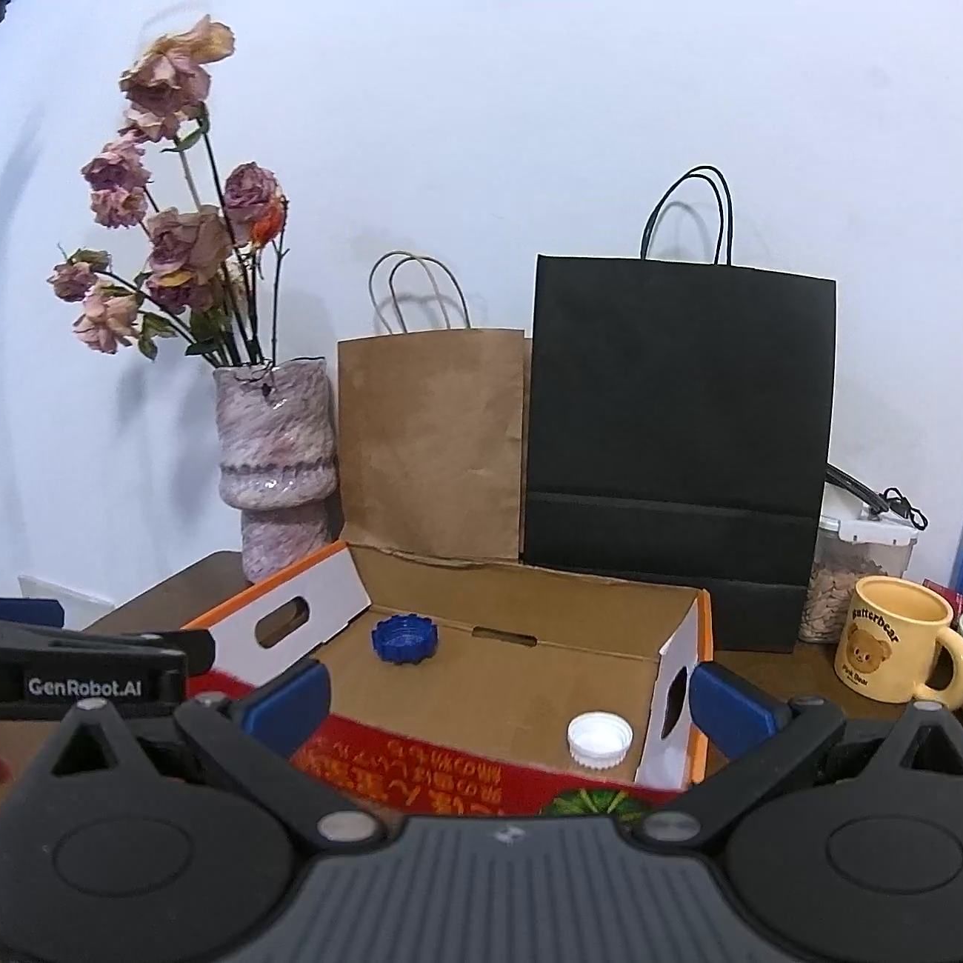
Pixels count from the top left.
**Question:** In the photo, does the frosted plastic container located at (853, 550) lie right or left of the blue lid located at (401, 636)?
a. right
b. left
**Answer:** a.

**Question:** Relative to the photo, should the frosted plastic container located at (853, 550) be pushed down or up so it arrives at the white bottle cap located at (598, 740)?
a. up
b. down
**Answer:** b.

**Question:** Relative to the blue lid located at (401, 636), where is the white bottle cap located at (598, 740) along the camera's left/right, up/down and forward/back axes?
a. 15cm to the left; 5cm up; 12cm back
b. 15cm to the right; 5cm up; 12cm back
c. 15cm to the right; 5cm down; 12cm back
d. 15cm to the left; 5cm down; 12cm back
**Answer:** c.

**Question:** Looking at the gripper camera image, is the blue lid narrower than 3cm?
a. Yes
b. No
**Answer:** b.

